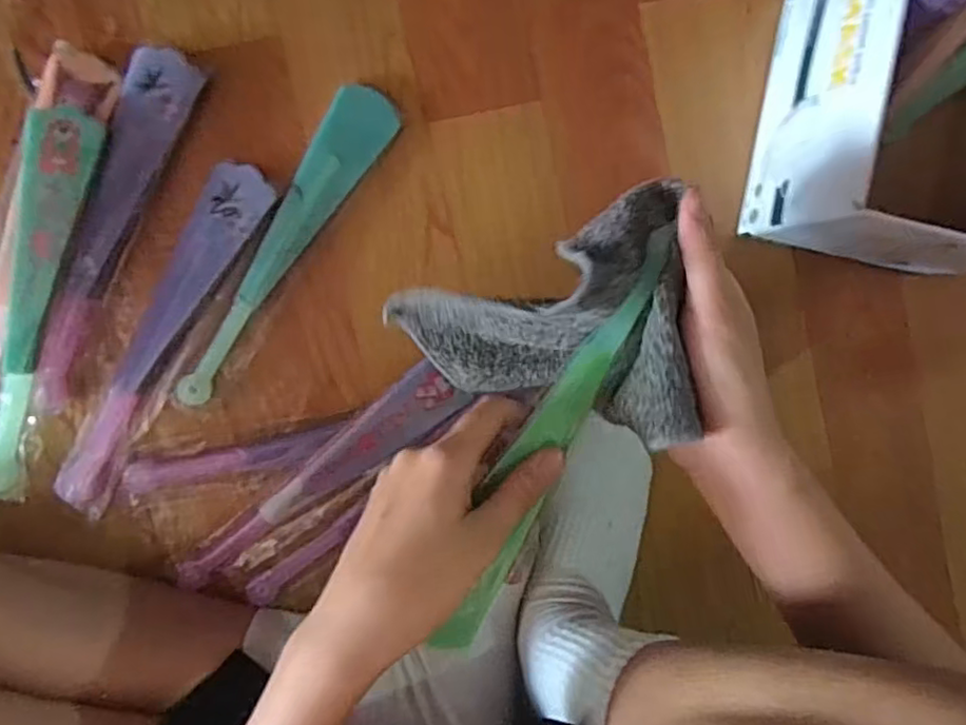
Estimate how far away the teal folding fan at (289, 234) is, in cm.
44.2
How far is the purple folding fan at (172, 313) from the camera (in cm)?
43.4
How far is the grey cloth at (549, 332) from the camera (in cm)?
33.5
